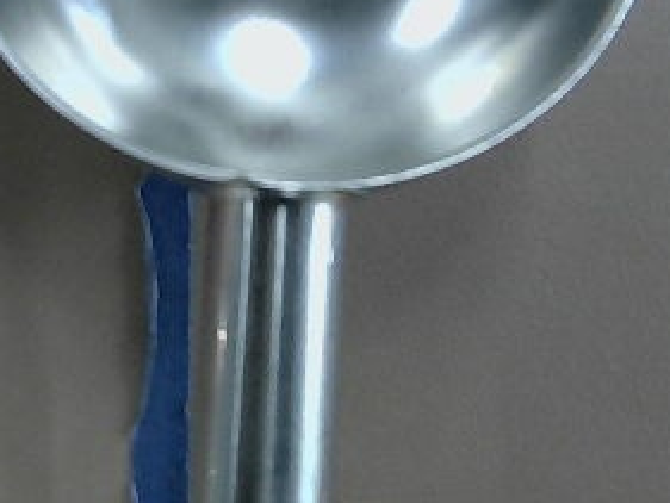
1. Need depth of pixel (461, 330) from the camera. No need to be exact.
19 centimeters
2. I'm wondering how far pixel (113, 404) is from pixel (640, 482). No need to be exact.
9 centimeters
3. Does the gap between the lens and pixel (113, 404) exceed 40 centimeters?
nope
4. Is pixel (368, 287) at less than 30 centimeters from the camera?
yep
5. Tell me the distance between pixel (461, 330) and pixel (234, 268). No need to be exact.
6 centimeters
